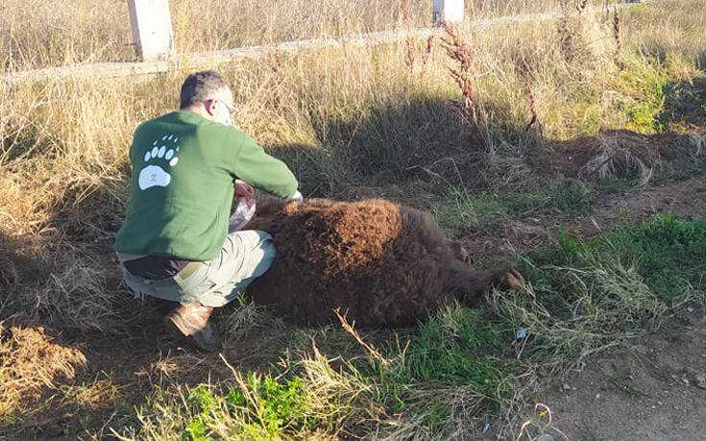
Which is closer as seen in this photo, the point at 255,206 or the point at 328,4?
the point at 255,206

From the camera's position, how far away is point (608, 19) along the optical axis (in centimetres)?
915

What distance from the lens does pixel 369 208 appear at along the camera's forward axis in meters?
3.67

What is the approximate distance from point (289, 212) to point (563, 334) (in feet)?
5.88

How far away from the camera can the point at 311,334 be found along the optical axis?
360cm

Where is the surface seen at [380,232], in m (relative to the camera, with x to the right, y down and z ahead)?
(0.16, 0.07, 3.54)

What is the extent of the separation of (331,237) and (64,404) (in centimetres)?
174

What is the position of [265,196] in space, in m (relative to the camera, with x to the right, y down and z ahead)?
(-0.67, -0.18, 4.61)

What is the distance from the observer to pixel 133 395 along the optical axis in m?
3.33

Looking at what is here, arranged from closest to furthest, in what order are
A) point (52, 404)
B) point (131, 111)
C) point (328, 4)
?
point (52, 404) → point (131, 111) → point (328, 4)

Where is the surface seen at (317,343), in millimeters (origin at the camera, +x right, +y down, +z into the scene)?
(-208, 720, 3537)

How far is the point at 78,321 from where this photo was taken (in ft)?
13.0

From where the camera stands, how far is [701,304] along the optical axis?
11.7 ft

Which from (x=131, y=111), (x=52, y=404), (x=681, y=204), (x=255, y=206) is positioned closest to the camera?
(x=52, y=404)

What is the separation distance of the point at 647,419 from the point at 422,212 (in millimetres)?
1676

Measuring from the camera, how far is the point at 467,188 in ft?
19.1

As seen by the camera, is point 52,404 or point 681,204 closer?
point 52,404

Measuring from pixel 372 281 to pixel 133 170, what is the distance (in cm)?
156

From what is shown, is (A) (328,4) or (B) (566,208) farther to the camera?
(A) (328,4)

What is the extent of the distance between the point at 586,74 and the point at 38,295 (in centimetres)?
648

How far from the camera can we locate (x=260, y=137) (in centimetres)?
602

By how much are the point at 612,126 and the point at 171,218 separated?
545 cm

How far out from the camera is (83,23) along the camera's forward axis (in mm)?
7918
